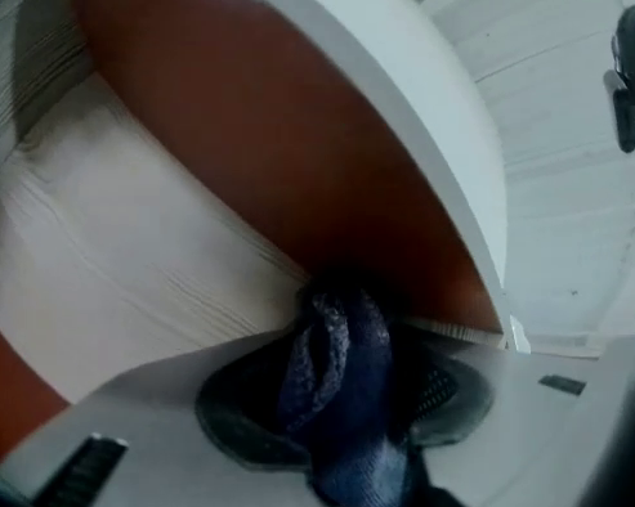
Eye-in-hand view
> How much further from the camera does the spot at <267, 286> appear to be than the crumpled dark blue cloth at <335, 341>?
The spot at <267, 286> is farther from the camera than the crumpled dark blue cloth at <335, 341> by 6 centimetres.
> Find the distance between the spot at <247, 315> and the camera.
The z-distance from the camera to the spot at <247, 315> is 15 centimetres.
> Estimate depth: the spot at <383, 366>.
Looking through the camera, the spot at <383, 366> is about 9 centimetres away.
